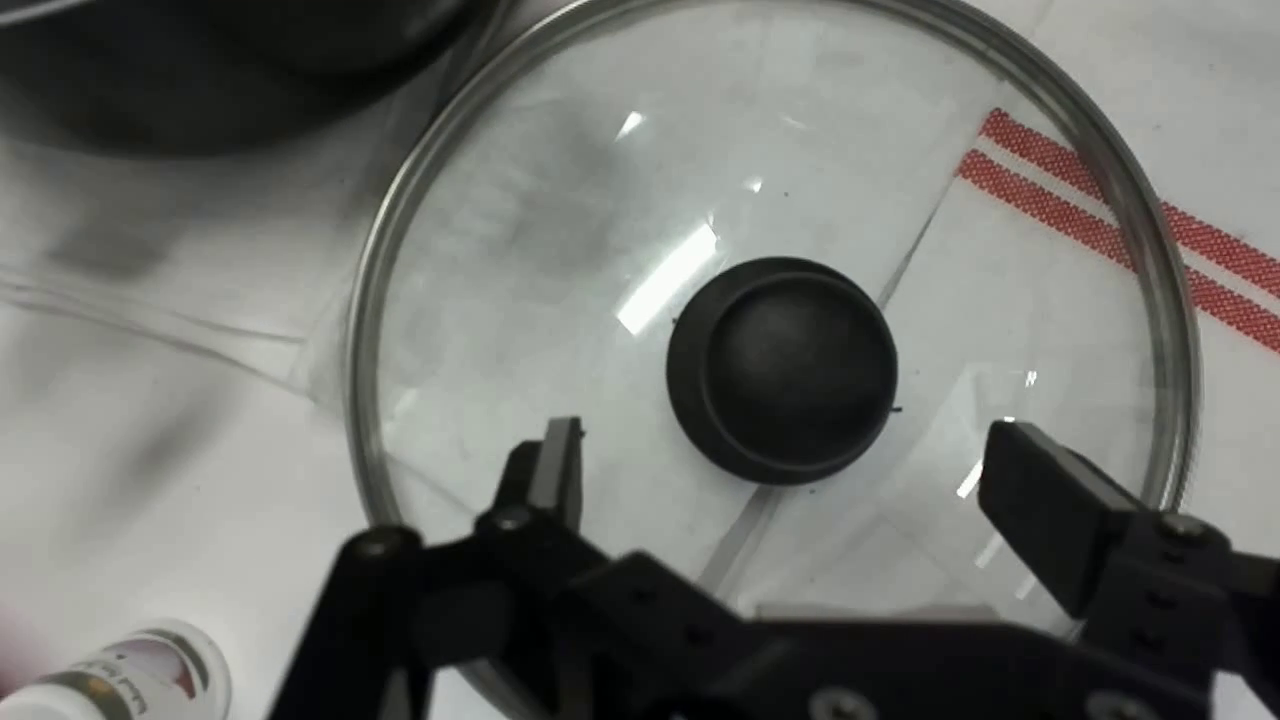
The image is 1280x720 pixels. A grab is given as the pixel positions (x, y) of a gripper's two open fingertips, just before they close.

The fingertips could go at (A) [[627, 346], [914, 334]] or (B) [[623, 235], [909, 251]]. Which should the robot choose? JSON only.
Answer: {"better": "A", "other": "slips"}

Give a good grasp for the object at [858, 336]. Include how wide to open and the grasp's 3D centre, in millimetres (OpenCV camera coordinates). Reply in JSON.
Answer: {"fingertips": [[755, 233], [786, 515]], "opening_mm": 86, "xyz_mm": [39, 3, 222]}

